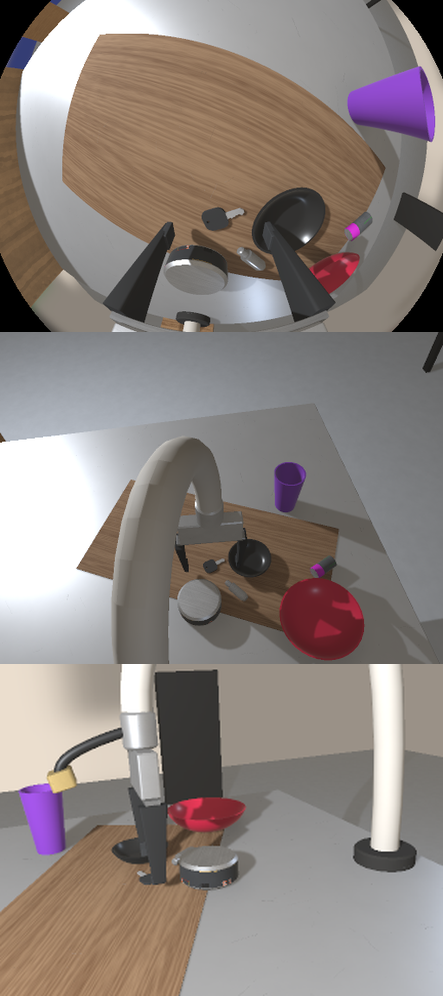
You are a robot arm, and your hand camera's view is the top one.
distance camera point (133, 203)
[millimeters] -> 160 mm
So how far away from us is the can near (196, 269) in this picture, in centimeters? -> 13.9 cm
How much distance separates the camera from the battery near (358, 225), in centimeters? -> 14.6 cm
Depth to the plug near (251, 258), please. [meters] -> 0.157 m
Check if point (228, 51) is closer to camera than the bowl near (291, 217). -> Yes
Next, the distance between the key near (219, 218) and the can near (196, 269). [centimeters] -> 6.9 cm
